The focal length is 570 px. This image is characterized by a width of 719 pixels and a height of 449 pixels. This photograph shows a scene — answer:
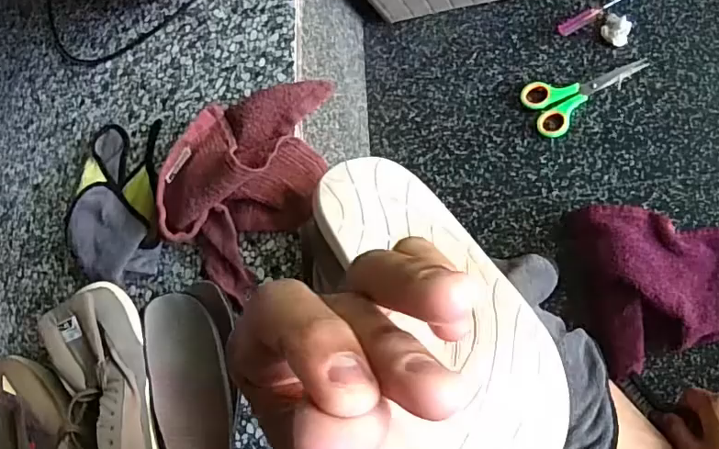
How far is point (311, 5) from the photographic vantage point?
0.56 m

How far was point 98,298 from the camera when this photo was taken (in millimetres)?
485

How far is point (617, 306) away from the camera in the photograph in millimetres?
482

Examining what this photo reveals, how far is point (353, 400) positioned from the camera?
0.12 metres

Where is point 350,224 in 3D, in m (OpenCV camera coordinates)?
(-0.006, 0.000, 0.399)

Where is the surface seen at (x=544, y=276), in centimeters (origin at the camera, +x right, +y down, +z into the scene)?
(15.1, 4.2, 44.6)

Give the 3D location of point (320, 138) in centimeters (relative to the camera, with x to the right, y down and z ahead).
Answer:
(-3.8, -8.2, 53.8)

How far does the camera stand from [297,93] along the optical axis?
0.49 metres

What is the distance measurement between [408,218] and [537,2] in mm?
379

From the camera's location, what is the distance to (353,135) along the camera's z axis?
2.018ft

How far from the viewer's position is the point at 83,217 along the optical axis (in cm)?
52.7

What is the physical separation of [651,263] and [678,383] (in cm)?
12.9

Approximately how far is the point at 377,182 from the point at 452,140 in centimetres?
23.3

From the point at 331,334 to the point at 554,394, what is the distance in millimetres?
294

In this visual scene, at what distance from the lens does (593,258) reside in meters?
0.51

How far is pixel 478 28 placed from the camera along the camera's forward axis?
64.1 cm

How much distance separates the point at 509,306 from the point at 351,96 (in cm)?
34.0
